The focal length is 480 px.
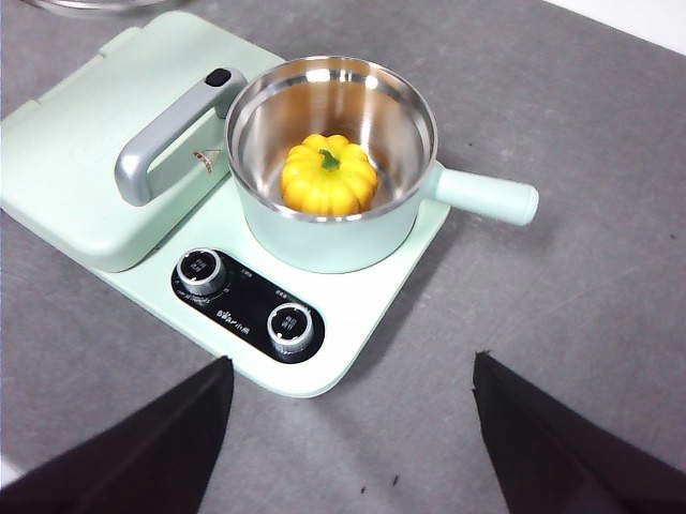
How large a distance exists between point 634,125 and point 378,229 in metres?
0.397

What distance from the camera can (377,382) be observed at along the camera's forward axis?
408mm

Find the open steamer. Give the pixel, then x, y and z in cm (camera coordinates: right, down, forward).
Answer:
(332,161), at (-1.5, -7.4, 37.7)

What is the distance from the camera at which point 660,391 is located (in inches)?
16.33

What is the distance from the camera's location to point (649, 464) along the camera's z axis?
73mm

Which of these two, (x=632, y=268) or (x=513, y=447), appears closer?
(x=513, y=447)

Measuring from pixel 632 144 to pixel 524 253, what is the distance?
20.7cm

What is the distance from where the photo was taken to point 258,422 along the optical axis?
1.275ft

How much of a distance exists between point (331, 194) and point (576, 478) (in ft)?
1.021

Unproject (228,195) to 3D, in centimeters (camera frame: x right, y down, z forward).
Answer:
(-10.8, -5.3, 42.6)

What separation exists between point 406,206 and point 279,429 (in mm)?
204

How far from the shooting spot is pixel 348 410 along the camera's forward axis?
0.396 metres

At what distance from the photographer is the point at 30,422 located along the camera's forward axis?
0.382 m

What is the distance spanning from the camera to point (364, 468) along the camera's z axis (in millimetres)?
375

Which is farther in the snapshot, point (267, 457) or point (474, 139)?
point (474, 139)

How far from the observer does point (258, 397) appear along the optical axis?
0.397m

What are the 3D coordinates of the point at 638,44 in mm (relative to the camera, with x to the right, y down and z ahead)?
(376, -277, 635)

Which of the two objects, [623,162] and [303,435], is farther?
[623,162]
